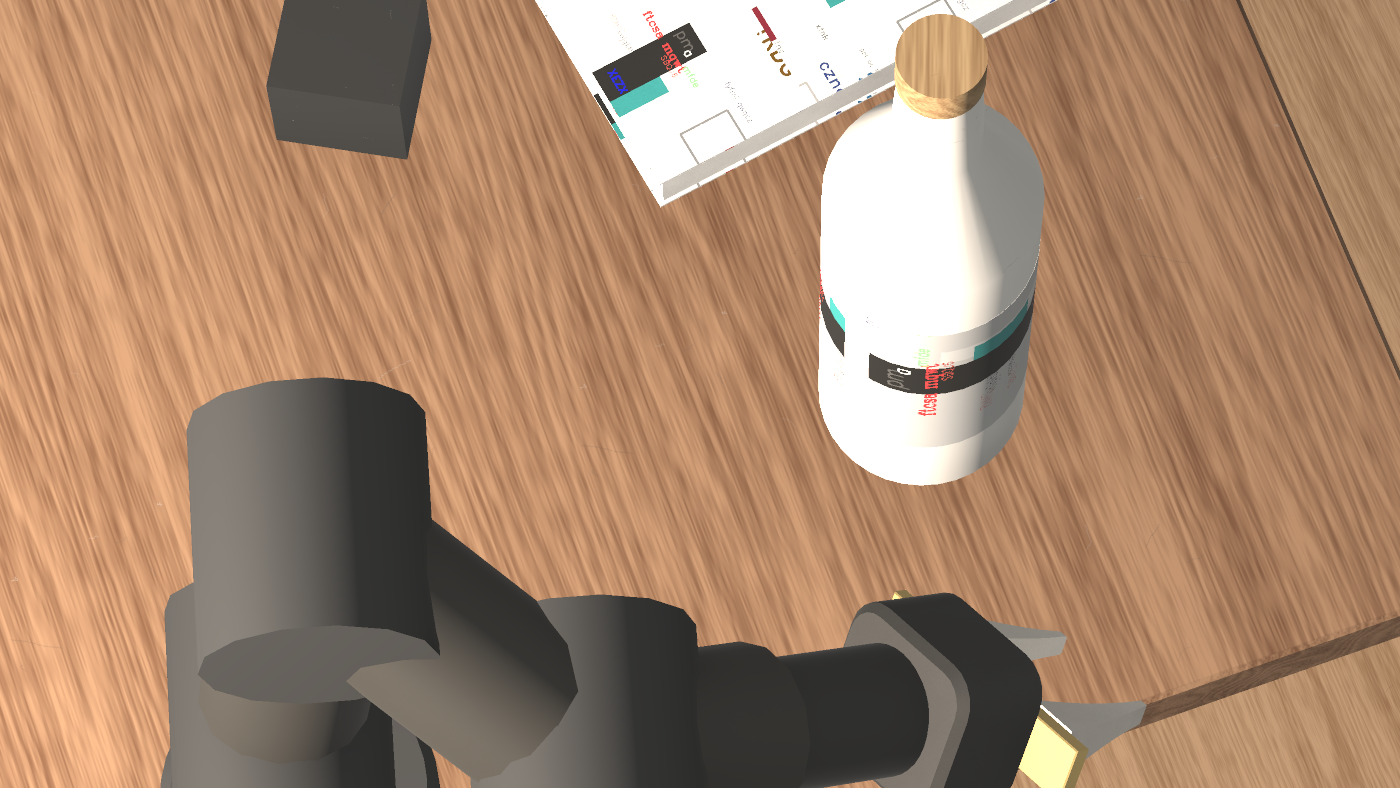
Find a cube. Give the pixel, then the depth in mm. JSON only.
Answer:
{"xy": [349, 73], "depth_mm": 2234}

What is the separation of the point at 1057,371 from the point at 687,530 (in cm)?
15.0

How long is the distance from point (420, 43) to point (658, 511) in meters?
0.199

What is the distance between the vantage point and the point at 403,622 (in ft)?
6.155

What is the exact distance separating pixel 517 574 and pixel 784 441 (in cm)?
11.1

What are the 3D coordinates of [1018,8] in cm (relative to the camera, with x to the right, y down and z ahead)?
(12.0, -14.5, 228.7)

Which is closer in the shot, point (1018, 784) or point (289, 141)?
point (289, 141)

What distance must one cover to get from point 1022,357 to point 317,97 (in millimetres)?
282

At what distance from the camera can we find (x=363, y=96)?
2231 millimetres

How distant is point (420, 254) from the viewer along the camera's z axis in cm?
226.2

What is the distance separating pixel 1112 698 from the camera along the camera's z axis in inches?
86.50

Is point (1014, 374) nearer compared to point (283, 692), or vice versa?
point (283, 692)

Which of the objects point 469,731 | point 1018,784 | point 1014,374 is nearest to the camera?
point 469,731

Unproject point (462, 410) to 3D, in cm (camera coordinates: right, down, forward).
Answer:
(-8.8, 0.6, 224.0)

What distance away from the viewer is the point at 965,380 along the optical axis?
83.97 inches

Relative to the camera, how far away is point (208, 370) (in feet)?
7.371

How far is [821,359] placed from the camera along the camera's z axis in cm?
219.2

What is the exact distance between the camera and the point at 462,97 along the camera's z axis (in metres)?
2.285
